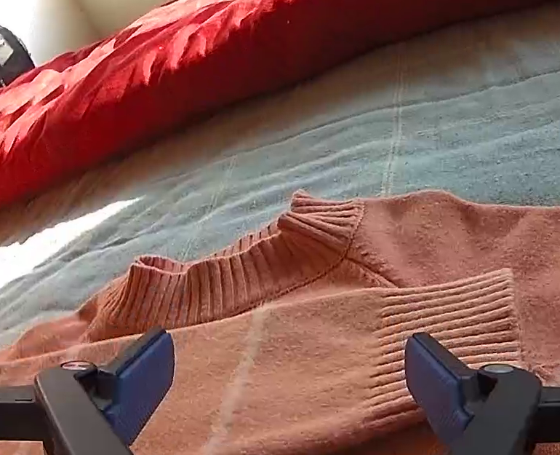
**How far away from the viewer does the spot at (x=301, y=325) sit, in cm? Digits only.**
25.5

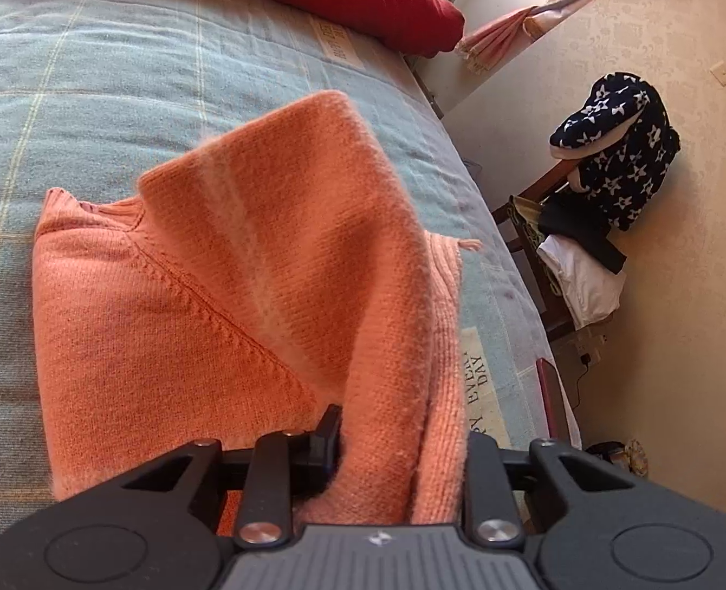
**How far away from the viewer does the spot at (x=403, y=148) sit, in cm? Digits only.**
51.7

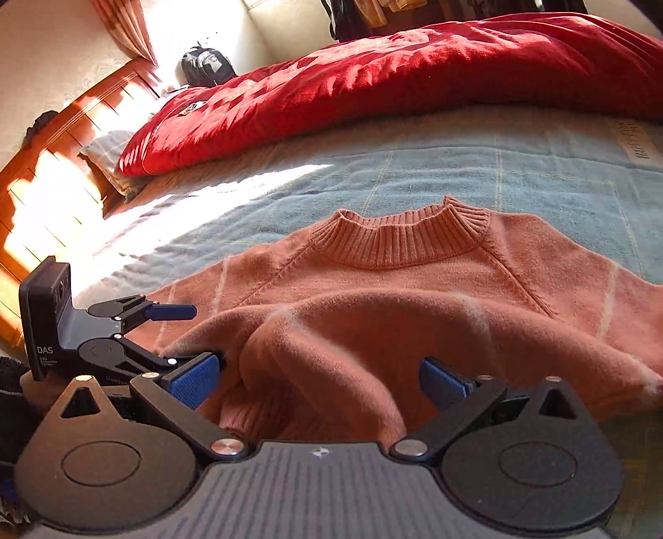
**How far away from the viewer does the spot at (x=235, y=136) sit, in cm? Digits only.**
67.4

